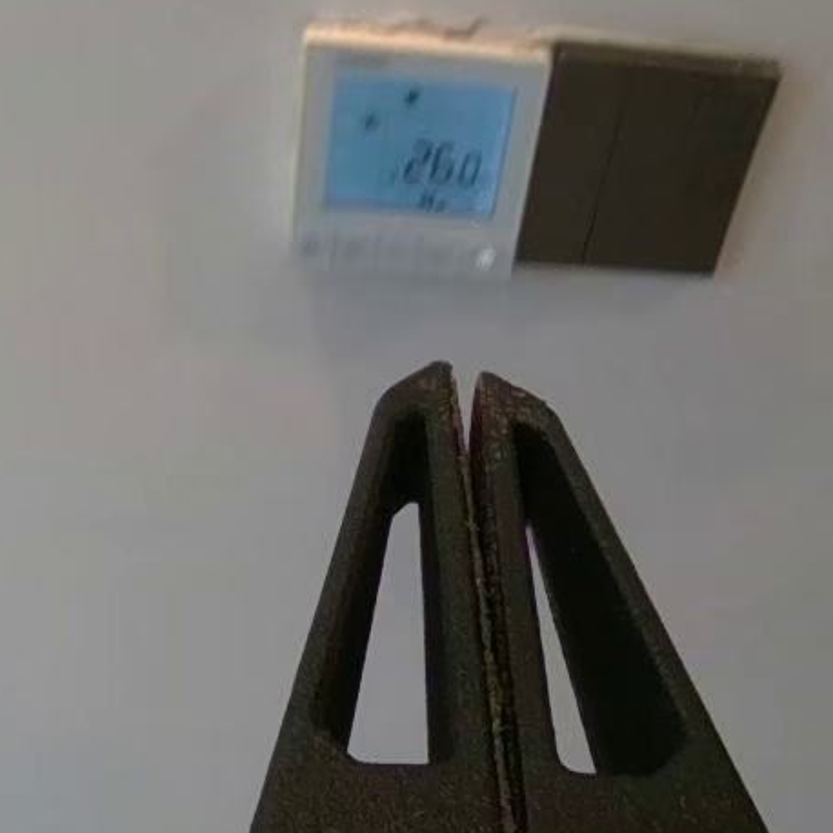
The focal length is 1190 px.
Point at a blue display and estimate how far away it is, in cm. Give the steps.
Location: (417, 137)
Edges: (327, 137), (503, 156)
Size in the image = sqrt((503 - 327)^2 + (156 - 137)^2) = 177 px
Real size ≈ 6.3 cm
Distance = focal length * real size / size in the image = 1190 * 6.3 / 177 = 42.4 cm
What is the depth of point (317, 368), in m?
0.481
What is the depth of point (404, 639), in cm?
55.8
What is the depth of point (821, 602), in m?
0.593
